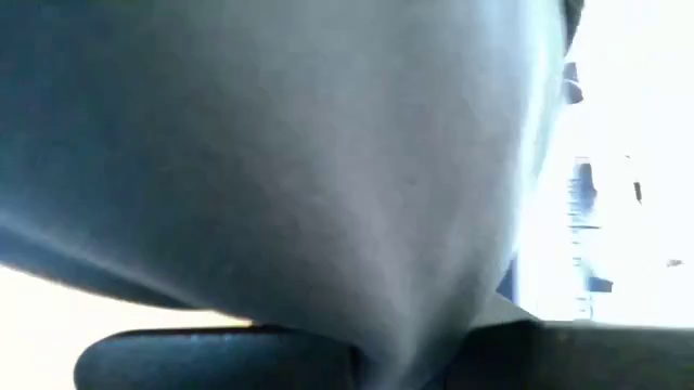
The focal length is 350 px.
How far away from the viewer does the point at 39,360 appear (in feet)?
0.608

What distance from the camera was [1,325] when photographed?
0.568 ft

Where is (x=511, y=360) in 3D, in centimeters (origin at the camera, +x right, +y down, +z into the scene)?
(2.0, 2.0, 4.3)

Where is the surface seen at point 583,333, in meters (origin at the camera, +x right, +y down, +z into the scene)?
(0.023, 0.013, 0.034)

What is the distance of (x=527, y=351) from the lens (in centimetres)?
4.0

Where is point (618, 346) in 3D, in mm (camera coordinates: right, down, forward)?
(27, 15, 34)

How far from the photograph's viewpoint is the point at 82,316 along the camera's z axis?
7.92 inches

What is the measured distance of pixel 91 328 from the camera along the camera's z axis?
20.5 centimetres

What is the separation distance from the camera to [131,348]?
0.034 metres

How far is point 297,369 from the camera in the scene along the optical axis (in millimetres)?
35

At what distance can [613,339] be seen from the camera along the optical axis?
3.4 centimetres

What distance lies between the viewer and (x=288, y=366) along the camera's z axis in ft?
0.116
